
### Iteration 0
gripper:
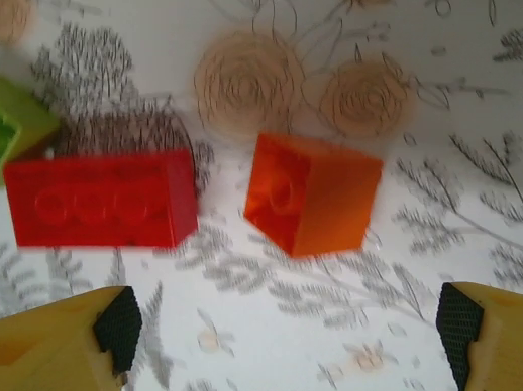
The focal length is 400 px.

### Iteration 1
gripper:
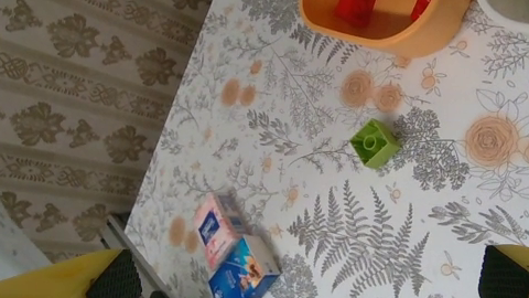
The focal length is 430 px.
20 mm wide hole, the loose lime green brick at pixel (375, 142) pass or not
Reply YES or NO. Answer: NO
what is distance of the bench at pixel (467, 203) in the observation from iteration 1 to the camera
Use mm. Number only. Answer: 330
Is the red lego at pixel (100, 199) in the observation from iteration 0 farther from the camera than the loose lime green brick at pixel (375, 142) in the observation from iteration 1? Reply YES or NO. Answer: NO
